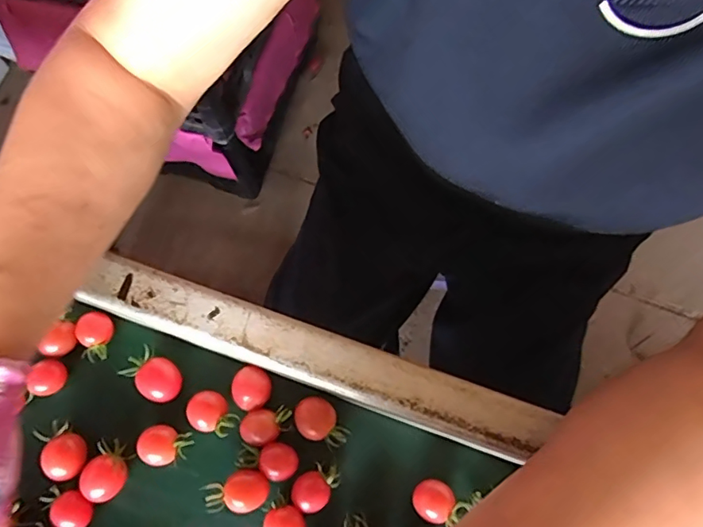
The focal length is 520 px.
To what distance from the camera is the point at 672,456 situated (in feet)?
0.83

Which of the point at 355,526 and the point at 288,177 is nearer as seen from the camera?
the point at 355,526

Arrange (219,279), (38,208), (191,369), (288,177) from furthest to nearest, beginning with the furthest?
(288,177) > (219,279) > (191,369) > (38,208)

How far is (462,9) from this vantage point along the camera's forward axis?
0.743 ft

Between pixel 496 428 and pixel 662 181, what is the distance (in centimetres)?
16.5

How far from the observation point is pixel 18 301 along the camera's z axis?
263 mm

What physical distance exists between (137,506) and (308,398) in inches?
5.31

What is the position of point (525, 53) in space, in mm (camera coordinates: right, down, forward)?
(80, -96, 236)

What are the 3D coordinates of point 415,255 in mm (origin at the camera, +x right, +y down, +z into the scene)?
(64, -8, 517)

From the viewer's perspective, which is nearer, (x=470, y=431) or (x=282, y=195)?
(x=470, y=431)

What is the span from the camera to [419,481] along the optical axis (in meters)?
0.35

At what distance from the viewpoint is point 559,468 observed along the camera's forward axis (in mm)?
267

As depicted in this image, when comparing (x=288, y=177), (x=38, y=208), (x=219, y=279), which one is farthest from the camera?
(x=288, y=177)

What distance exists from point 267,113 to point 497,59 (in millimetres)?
676

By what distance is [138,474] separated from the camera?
0.35 metres

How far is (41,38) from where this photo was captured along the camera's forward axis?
66.1 cm

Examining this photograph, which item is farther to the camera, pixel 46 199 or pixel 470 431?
pixel 470 431

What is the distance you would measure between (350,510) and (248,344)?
131mm

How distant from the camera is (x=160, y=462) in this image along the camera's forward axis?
0.34 metres

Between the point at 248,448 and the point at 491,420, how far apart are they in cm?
15.7

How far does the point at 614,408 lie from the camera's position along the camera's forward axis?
0.28 metres

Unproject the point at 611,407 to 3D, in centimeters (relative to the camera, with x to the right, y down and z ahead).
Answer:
(14.3, 7.9, 28.4)

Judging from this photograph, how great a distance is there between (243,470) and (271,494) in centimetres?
2.4
